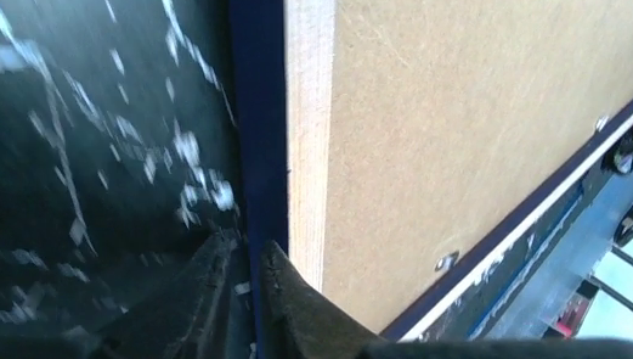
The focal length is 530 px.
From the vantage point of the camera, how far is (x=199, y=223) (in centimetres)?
14.0

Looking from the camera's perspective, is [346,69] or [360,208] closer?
[346,69]

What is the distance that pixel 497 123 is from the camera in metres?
0.263

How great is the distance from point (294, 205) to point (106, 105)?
0.191 feet

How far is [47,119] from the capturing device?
0.309ft

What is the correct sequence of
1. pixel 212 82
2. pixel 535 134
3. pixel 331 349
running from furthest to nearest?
1. pixel 535 134
2. pixel 212 82
3. pixel 331 349

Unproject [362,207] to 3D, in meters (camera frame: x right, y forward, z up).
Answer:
(0.016, 0.197, -0.010)

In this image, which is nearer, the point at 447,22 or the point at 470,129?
the point at 447,22

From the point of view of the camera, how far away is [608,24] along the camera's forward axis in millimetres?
322

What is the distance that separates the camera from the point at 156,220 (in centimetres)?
12.8

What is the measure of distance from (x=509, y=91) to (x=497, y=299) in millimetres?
281

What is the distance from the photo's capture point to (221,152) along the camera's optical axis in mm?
134

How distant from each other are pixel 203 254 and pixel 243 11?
0.056 meters

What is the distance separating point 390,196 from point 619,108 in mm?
342

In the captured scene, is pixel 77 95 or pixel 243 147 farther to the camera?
pixel 243 147

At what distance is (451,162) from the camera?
0.242 meters

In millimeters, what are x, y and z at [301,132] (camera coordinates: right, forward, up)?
(-4, 129, 12)

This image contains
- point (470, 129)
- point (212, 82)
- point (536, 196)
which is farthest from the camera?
point (536, 196)

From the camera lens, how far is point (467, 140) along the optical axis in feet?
0.798

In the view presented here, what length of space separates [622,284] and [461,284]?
2.289 m

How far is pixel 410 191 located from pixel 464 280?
5.08 inches

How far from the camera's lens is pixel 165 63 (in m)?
0.109

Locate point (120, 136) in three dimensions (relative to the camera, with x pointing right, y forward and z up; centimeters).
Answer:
(-4.2, 10.8, 0.9)
